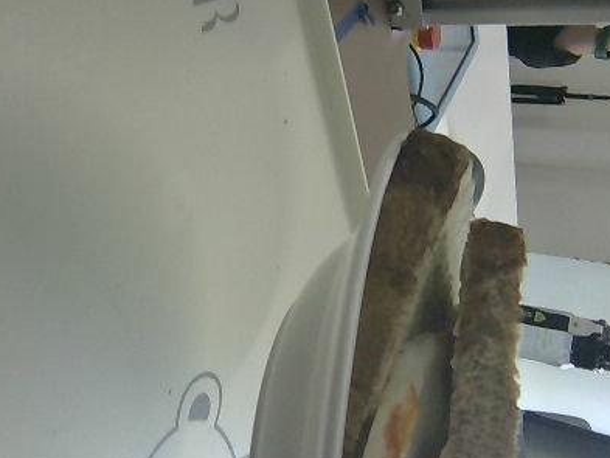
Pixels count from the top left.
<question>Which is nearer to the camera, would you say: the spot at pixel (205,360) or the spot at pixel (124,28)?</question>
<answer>The spot at pixel (124,28)</answer>
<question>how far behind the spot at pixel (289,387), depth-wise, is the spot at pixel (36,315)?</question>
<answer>5.4 centimeters</answer>
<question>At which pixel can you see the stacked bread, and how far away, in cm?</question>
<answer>(483,392), 17.0 centimeters</answer>
